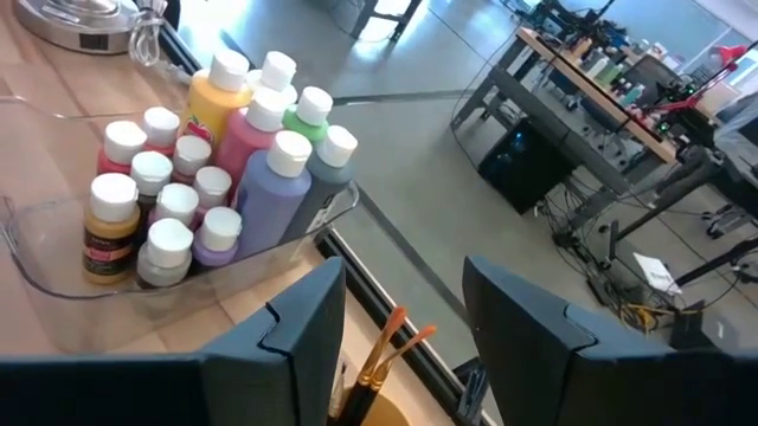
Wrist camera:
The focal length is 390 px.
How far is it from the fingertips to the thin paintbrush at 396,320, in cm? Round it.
13 centimetres
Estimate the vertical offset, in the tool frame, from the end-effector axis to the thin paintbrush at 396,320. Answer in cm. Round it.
down: 9 centimetres
